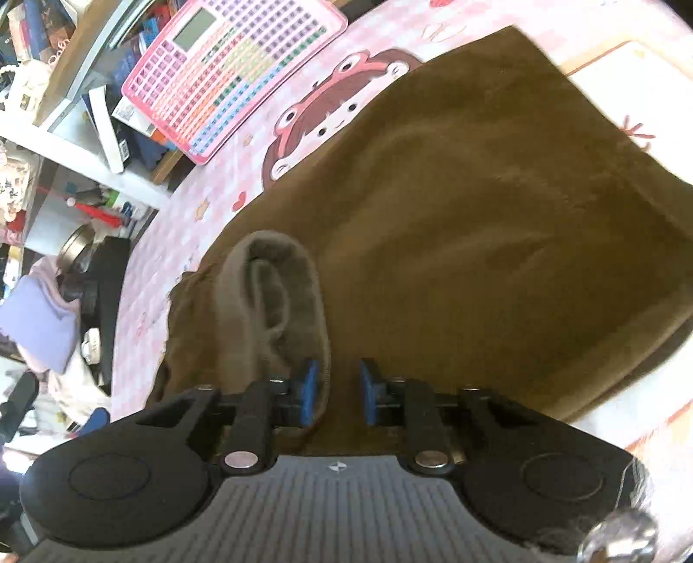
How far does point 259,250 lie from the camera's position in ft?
0.61

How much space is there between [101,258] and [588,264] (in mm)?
824

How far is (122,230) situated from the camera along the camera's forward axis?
0.68m

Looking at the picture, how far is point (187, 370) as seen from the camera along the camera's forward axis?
190 millimetres

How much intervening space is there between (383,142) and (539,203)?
106mm

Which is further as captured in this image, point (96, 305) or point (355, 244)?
point (96, 305)

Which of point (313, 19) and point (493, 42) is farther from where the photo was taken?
point (313, 19)

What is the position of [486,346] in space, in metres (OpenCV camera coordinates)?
(0.062, 0.024, 0.121)

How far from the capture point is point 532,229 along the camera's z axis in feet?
0.40

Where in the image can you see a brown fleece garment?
(498,208)

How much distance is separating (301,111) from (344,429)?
317 mm

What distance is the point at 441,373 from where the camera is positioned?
131mm

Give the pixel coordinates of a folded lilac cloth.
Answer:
[39, 325]

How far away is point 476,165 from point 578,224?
0.06 meters

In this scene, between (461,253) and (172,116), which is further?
(172,116)

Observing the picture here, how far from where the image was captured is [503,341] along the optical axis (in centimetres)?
11.7

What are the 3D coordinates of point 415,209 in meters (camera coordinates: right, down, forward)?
(0.043, -0.042, 0.165)

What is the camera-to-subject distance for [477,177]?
14.5 cm

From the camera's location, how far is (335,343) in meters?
0.17
